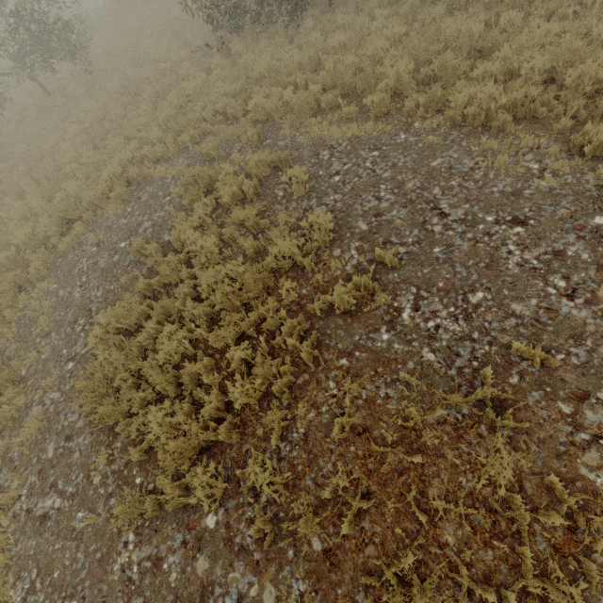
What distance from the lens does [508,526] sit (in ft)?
10.4

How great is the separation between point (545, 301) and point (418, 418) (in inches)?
97.4

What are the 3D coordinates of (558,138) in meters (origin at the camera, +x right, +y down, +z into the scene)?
(4.73, -3.01, 5.55)

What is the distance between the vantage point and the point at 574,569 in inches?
113

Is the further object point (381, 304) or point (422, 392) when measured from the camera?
point (381, 304)

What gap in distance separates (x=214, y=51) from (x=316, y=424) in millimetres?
15304

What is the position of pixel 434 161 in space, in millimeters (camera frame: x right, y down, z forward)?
(2741, -2877, 6199)

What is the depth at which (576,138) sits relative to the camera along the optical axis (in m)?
5.06

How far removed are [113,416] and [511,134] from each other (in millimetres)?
8877

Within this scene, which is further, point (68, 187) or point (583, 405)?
point (68, 187)

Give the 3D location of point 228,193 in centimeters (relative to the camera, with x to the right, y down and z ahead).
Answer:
(-177, -262, 732)

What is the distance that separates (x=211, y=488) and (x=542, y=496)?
13.2ft

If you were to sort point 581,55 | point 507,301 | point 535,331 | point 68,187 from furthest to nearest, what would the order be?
point 68,187
point 581,55
point 507,301
point 535,331

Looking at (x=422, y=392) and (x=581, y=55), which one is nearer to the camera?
(x=422, y=392)

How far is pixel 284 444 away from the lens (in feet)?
14.0

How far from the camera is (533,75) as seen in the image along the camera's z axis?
20.2ft

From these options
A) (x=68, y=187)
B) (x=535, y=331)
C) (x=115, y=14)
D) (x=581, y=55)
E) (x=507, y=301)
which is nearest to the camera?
(x=535, y=331)

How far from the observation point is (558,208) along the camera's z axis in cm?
483

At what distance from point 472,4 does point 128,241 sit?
11.9m

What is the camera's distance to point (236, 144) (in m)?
8.91

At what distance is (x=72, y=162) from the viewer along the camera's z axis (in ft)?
36.6

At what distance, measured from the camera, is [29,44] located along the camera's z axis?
1362cm

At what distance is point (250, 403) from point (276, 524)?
62.9 inches
